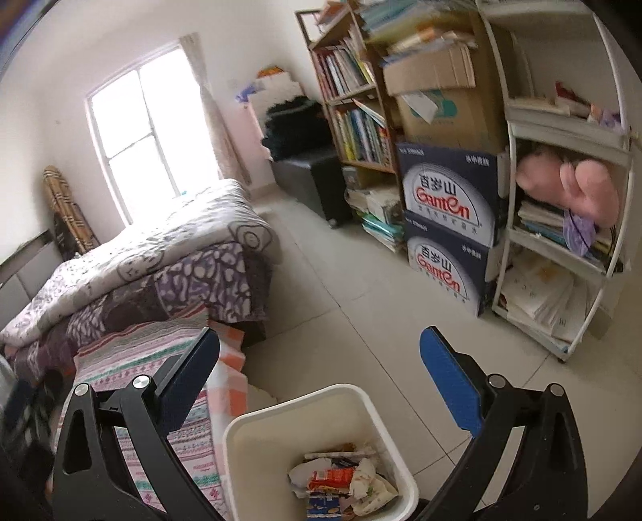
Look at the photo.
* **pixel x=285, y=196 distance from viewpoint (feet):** 7.4
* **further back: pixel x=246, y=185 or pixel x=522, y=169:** pixel x=246, y=185
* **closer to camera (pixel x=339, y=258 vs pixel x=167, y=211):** pixel x=339, y=258
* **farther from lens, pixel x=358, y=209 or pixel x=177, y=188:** pixel x=177, y=188
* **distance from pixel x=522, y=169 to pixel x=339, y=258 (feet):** 2.8
